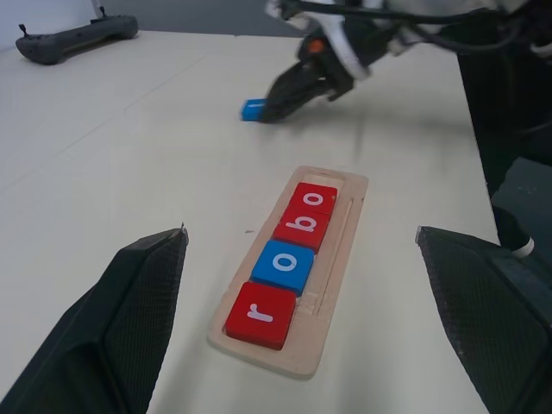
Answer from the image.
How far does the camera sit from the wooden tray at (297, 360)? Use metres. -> around 0.158 m
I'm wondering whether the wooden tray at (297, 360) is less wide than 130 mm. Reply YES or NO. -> YES
